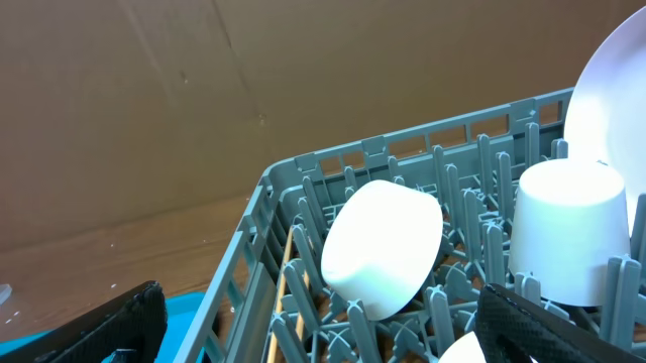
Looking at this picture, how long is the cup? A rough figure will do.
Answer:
10 centimetres.
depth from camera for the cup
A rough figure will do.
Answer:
21 centimetres.
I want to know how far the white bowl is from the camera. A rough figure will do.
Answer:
23 centimetres.
